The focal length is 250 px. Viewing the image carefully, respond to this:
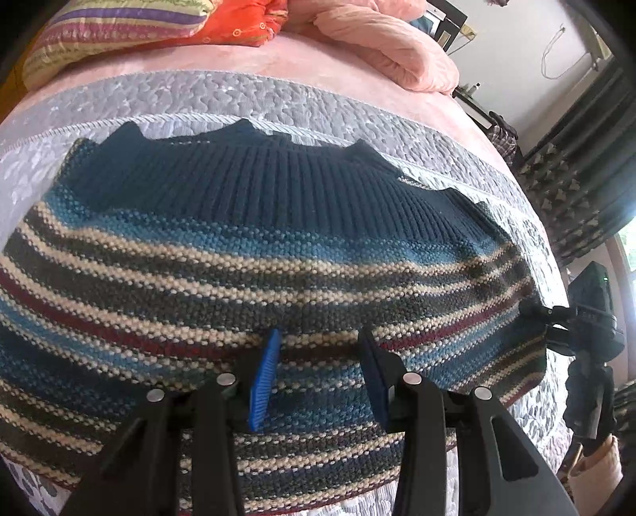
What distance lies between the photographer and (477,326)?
0.562 ft

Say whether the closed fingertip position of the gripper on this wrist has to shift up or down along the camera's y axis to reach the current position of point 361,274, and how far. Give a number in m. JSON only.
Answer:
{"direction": "up", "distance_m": 0.032}

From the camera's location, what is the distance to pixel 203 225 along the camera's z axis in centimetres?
12.8

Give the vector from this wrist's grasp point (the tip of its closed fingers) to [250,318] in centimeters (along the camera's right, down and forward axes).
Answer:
(-3.4, -1.0, -1.2)

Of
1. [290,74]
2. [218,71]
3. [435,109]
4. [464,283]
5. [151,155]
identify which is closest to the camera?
[151,155]

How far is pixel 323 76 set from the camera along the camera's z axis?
13.93 inches

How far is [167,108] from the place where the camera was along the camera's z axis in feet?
0.626

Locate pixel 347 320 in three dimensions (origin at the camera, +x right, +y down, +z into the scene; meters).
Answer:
(0.017, 0.028, 0.134)

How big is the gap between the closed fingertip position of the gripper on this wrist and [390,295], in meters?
0.052

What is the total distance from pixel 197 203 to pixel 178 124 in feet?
0.460

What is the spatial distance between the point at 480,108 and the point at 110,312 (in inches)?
81.60

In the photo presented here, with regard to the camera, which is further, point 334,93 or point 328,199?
point 334,93

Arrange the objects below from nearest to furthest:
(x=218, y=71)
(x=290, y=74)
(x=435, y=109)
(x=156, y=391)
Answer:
(x=156, y=391), (x=218, y=71), (x=290, y=74), (x=435, y=109)

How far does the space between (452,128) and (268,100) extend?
1.649 ft

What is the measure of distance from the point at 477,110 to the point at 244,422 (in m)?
1.925

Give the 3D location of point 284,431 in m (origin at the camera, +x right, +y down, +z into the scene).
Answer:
(-0.017, 0.082, 0.103)

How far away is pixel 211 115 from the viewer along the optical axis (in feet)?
0.676

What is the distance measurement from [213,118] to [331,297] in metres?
0.223

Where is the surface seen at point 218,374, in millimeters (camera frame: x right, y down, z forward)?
(-47, 49, 101)

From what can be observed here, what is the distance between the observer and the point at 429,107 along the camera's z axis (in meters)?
0.501

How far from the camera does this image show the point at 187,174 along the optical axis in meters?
0.141

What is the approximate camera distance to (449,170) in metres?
0.344

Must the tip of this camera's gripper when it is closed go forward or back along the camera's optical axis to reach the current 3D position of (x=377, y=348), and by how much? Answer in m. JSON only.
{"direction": "back", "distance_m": 0.029}

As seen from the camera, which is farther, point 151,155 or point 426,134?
point 426,134

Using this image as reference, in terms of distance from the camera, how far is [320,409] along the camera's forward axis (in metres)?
0.112

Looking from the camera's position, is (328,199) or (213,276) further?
(328,199)

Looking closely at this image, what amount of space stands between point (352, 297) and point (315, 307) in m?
0.024
